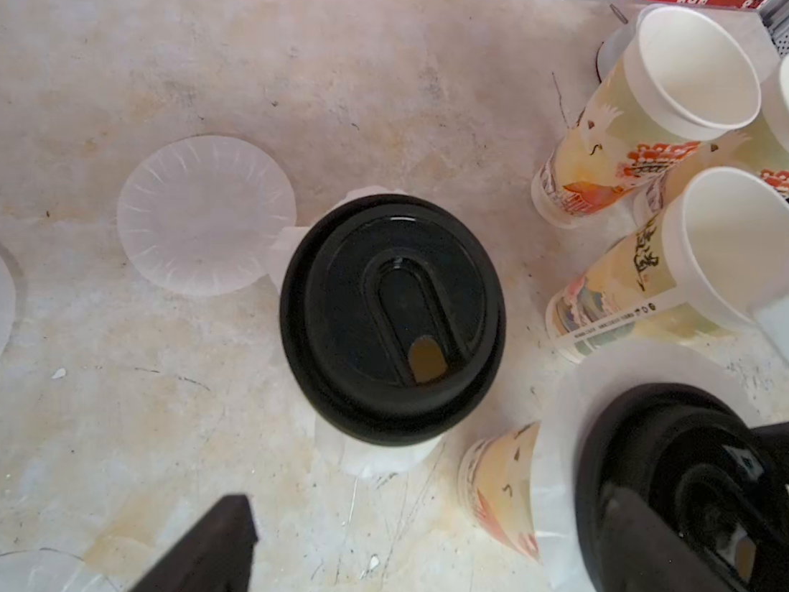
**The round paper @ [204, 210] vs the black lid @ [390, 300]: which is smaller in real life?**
the black lid

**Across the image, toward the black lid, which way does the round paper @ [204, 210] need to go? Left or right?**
right

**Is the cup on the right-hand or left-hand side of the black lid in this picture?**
right

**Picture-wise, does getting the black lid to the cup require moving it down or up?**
up

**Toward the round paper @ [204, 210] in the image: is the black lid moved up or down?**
up

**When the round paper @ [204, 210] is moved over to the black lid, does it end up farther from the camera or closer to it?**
closer

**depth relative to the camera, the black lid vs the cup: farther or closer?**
closer

